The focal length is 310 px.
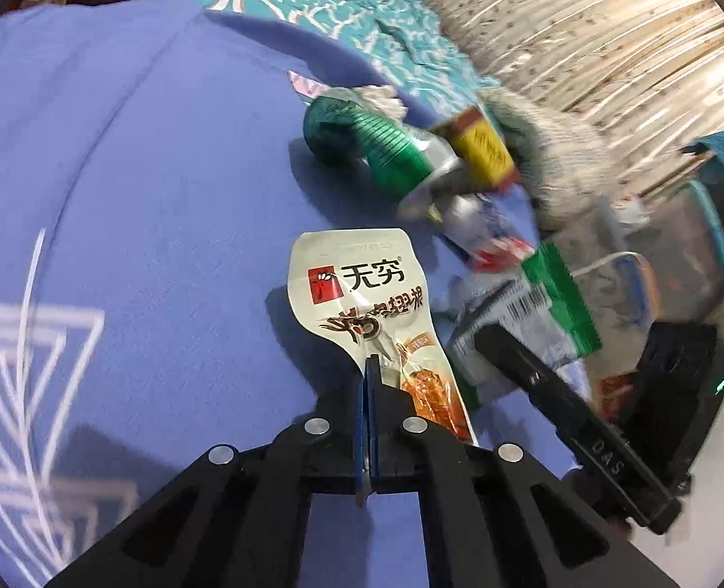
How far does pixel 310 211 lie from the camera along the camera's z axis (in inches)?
6.97

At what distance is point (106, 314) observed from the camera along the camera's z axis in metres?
0.08

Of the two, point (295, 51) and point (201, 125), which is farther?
point (295, 51)

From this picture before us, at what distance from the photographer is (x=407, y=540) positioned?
119 mm

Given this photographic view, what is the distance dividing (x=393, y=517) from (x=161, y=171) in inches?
8.29

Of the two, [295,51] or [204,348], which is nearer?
[204,348]

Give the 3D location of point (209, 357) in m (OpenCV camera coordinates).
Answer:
(-0.060, 0.025, 0.107)

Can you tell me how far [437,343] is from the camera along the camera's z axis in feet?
0.49

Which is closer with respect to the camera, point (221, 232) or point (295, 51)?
point (221, 232)

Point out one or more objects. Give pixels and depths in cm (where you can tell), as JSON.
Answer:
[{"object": "white snack packet", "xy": [357, 278], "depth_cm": 13.5}, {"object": "clear bin", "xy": [689, 254]}, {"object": "blue cloth", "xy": [149, 209], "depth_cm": 11.0}, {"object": "crushed green can", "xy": [387, 154], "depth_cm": 15.9}, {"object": "yellow box", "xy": [486, 152], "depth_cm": 16.8}]

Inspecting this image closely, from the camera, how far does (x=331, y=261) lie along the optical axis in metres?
0.13

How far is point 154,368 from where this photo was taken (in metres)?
0.09

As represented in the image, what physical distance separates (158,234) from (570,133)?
0.98 metres

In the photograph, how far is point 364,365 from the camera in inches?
4.75

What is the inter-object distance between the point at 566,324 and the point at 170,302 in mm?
194

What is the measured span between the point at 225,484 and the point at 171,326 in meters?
0.07

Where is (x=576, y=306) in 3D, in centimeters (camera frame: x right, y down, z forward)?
(12.0, 0.7, 13.9)

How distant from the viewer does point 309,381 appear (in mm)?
130
